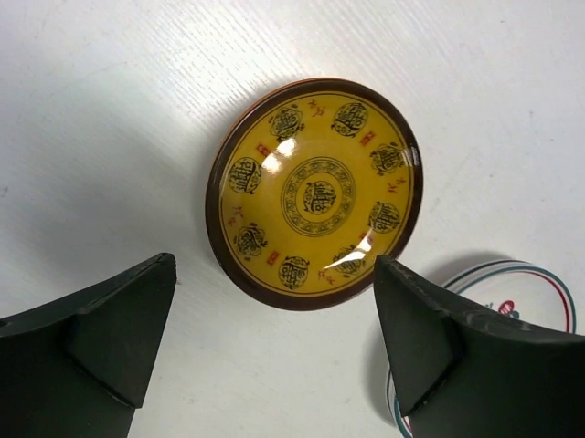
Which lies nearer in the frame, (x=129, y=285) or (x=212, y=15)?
(x=129, y=285)

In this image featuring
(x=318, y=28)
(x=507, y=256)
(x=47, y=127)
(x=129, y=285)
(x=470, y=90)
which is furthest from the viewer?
(x=507, y=256)

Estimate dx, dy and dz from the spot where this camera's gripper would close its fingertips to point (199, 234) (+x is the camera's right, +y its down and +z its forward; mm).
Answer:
(-54, -8, 97)

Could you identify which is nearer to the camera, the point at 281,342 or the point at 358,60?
the point at 358,60

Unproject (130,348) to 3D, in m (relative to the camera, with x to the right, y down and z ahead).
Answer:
(-0.047, 0.038, 0.108)

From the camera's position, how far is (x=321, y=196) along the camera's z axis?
242 millimetres

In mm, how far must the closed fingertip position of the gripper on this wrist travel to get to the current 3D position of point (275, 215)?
89

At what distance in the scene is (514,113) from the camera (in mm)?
292

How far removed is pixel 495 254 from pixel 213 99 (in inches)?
11.18

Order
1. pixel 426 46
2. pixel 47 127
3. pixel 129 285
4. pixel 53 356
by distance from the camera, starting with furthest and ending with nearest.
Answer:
pixel 426 46 > pixel 47 127 > pixel 129 285 > pixel 53 356

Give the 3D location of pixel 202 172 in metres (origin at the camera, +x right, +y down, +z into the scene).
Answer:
(-0.055, -0.033, 0.235)

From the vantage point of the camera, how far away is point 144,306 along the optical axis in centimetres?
11.9

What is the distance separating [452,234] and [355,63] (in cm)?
16.7

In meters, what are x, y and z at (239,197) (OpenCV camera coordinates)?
(-0.029, -0.015, 0.221)

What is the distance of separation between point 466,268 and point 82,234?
1.023 ft

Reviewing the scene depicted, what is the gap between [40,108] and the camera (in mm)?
200

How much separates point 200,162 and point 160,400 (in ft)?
0.608

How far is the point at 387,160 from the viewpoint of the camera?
0.810ft

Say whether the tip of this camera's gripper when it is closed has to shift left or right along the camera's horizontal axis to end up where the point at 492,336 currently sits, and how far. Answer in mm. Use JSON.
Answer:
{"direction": "right", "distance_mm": 43}

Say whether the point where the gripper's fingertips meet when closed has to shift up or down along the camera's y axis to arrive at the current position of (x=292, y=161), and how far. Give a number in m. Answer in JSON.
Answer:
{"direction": "up", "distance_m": 0.056}

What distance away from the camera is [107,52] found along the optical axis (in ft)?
0.662

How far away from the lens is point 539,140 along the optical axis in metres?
0.308

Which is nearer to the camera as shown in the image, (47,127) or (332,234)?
(47,127)

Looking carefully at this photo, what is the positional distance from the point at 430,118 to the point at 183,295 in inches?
8.89

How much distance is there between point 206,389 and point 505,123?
325mm

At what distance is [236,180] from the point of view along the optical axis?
8.52 inches

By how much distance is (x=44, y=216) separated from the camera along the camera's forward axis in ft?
0.711
